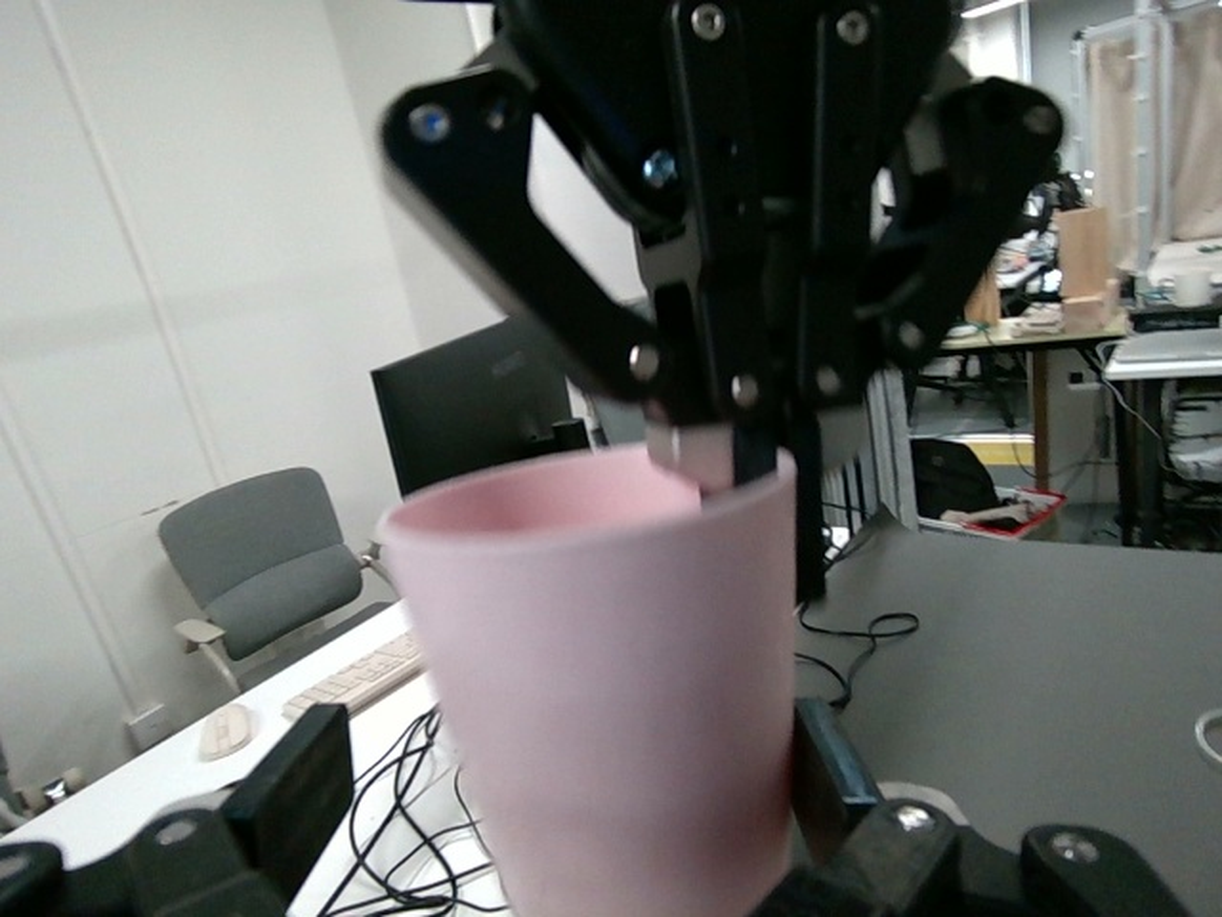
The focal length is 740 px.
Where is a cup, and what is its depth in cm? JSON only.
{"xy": [604, 612], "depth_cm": 10.7}
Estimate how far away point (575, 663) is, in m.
0.109
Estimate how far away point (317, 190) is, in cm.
236.3
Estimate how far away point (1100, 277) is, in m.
2.203
